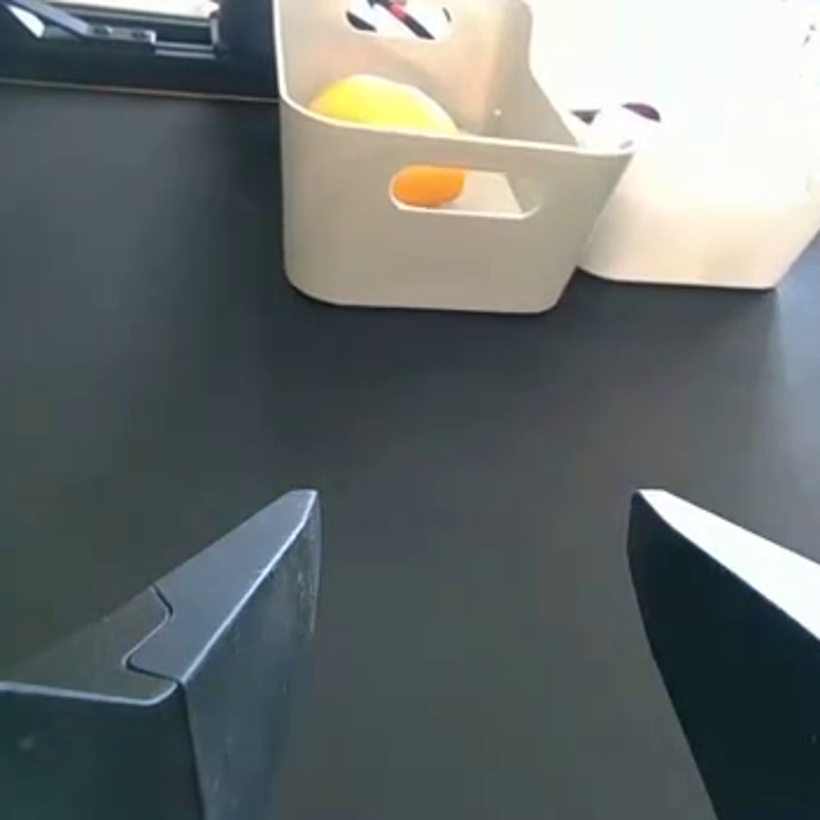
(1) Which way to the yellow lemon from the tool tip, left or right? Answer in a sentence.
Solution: With the gripper as reference, the yellow lemon sits to the left.
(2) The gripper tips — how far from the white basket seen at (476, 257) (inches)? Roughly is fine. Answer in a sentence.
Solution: From the fingertips, the distance to the white basket seen at (476, 257) comes to 8 in.
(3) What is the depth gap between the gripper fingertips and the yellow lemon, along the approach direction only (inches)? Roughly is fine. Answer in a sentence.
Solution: The gripper's remaining advance to be level with the yellow lemon is 10 in.
